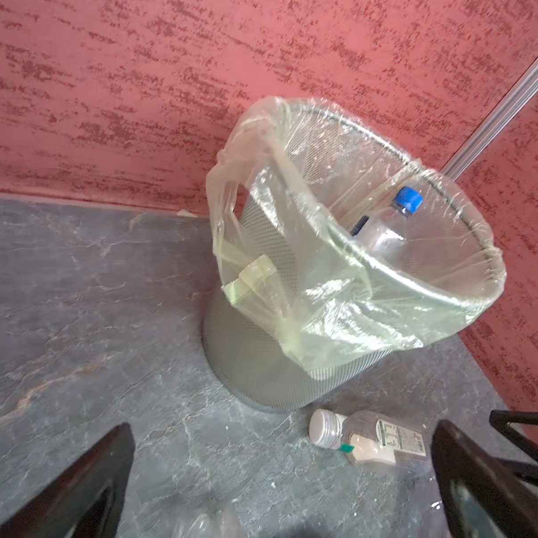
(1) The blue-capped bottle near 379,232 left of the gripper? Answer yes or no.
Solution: no
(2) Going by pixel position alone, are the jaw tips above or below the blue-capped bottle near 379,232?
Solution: below
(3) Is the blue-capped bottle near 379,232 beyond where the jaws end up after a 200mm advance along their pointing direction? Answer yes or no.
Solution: yes
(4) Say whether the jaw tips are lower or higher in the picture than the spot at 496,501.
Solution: higher
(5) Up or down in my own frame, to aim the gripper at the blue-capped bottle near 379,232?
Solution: down
